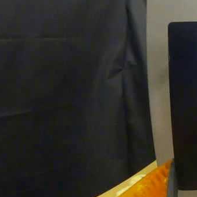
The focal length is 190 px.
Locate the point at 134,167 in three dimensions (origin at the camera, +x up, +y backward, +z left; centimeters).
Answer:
(-51.8, -118.2, -19.2)

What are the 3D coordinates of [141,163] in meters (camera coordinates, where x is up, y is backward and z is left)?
(-0.470, -1.133, -0.233)

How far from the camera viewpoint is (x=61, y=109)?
102.4 centimetres

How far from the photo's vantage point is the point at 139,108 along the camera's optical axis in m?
1.079

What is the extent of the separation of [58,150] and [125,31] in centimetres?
89.4

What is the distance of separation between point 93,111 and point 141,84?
0.327 m

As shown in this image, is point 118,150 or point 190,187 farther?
point 118,150

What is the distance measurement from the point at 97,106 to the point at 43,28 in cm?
57.4

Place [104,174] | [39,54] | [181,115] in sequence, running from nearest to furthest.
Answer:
[181,115]
[39,54]
[104,174]

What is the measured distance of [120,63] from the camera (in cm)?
114.3

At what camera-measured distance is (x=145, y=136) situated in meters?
1.072

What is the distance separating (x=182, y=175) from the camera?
12.1 centimetres

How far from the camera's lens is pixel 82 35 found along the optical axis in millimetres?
1037

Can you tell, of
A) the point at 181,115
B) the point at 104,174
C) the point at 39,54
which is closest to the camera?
the point at 181,115

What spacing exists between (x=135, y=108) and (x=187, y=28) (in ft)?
3.348

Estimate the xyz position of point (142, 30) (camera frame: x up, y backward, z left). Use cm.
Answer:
(45.5, -104.1, -23.1)

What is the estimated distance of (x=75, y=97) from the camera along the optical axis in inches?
41.62

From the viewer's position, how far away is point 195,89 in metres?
0.103

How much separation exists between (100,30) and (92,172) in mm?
960

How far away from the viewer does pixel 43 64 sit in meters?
0.951

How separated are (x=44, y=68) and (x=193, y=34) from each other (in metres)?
0.933

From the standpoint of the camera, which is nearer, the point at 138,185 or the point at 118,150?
the point at 138,185

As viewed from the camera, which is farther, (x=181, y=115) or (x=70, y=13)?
(x=70, y=13)
